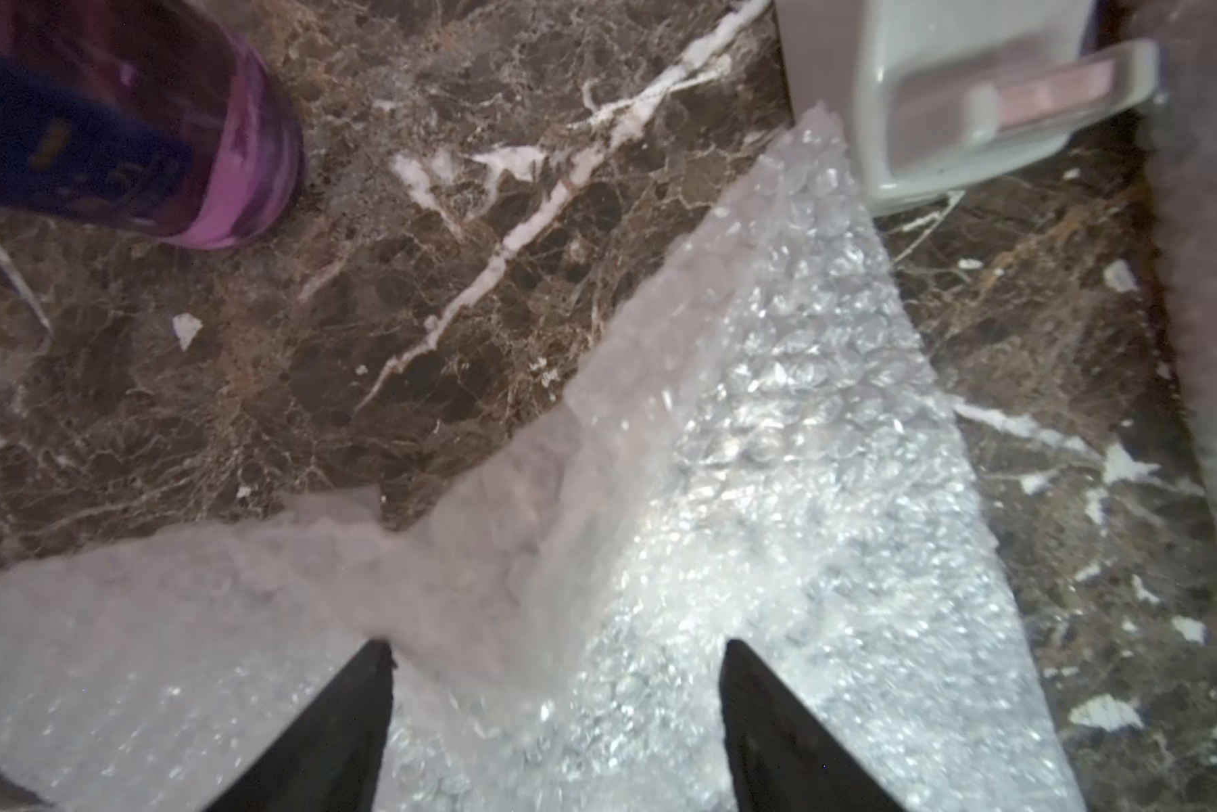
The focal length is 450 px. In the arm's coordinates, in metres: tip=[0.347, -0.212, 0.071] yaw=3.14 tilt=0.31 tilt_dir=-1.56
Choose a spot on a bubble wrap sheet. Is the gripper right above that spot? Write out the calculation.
Bubble wrap sheet: at (738, 488)
Where the gripper would land: (555, 535)
Error right in the picture ≈ 0.060 m
Error up in the picture ≈ 0.015 m
Picture right, in the arm's axes = (cos(yaw), sin(yaw)) = (cos(3.14), sin(3.14)) = (-1.000, 0.002)
Picture up, in the arm's axes = (-sin(yaw), cos(yaw)) = (-0.002, -1.000)
Move = error right × picture right + error up × picture up = 0.060 × (-1.000, 0.002) + 0.015 × (-0.002, -1.000) = (-0.060, -0.015) m
Target = tip + move = (0.347, -0.212) + (-0.060, -0.015) = (0.287, -0.227) m
Distance to move = √((-0.060)² + (-0.015)²) = 0.062 m
Lined up (within 0.02 m)? 0.062 ≥ 0.02, so no
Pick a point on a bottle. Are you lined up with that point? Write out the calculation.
Bottle: at (107, 111)
Where the gripper would land: (555, 535)
Error right in the picture ≈ -0.074 m
Error up in the picture ≈ 0.099 m
Picture right, in the arm's axes = (cos(yaw), sin(yaw)) = (cos(3.14), sin(3.14)) = (-1.000, 0.002)
Picture up, in the arm's axes = (-sin(yaw), cos(yaw)) = (-0.002, -1.000)
Move = error right × picture right + error up × picture up = -0.074 × (-1.000, 0.002) + 0.099 × (-0.002, -1.000) = (0.074, -0.099) m
Target = tip + move = (0.347, -0.212) + (0.074, -0.099) = (0.421, -0.311) m
Distance to move = √(0.074² + (-0.099)²) = 0.124 m
Lined up (within 0.02 m)? 0.124 ≥ 0.02, so no
